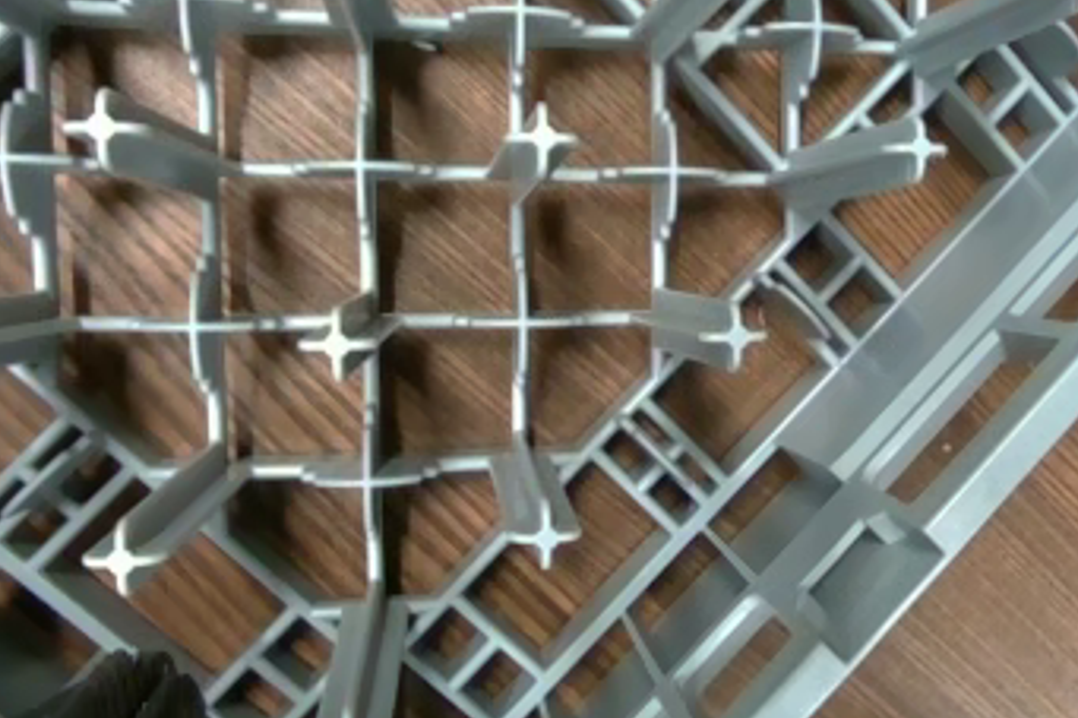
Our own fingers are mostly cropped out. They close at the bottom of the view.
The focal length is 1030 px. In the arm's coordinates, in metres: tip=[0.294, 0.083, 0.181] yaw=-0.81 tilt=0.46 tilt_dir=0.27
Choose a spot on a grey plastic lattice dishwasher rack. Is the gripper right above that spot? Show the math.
Grey plastic lattice dishwasher rack: pixel (478, 248)
Going straight down, the gripper lands at: (559, 478)
Offset right in the picture: about -0.015 m
Offset up in the picture: about 0.048 m
Picture right, in the arm's axes = (cos(yaw), sin(yaw)) = (cos(-0.81), sin(-0.81)) = (0.689, -0.724)
Picture up, in the arm's axes = (-sin(yaw), cos(yaw)) = (0.724, 0.689)
Move = offset right * picture right + offset up * picture up = -0.015 * (0.689, -0.724) + 0.048 * (0.724, 0.689) = (0.024, 0.044) m
New position = tip + move = (0.294, 0.083) + (0.024, 0.044) = (0.318, 0.127) m
Distance to move = sqrt(0.024^2 + 0.044^2) = 0.050 m
Lined up (within 0.02 m)? 0.050 >= 0.02, so no
